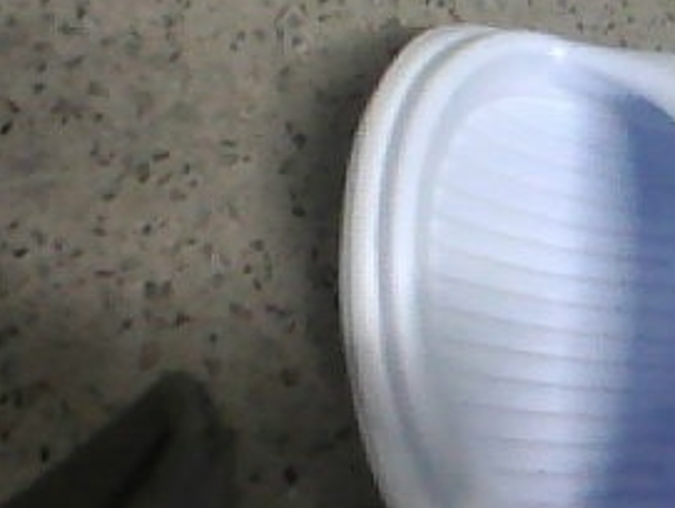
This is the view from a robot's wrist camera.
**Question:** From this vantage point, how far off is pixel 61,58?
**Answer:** 172 millimetres

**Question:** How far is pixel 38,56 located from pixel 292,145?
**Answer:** 38 millimetres

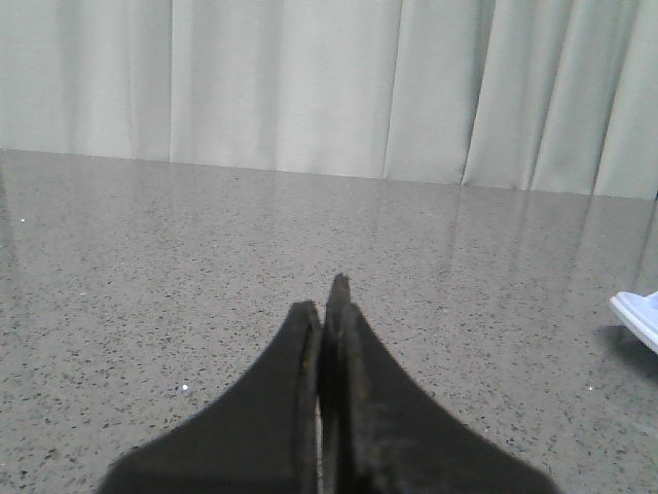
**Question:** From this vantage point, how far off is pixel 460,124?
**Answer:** 721 millimetres

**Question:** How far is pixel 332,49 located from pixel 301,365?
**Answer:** 652 millimetres

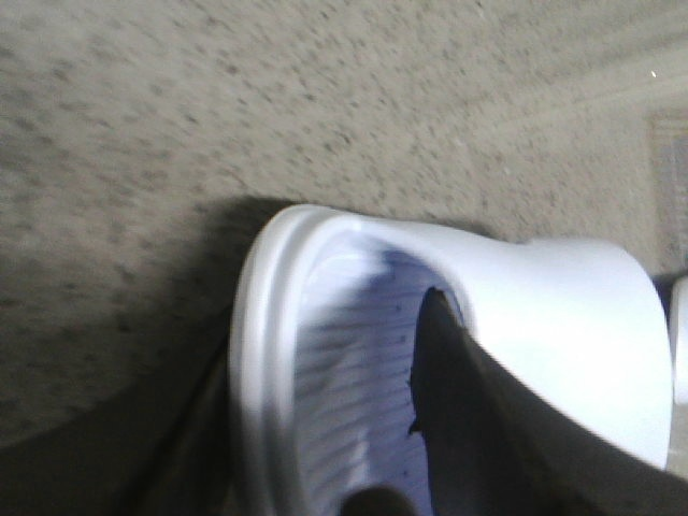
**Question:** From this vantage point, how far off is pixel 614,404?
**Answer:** 167 millimetres

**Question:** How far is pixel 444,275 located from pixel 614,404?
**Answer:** 78 millimetres

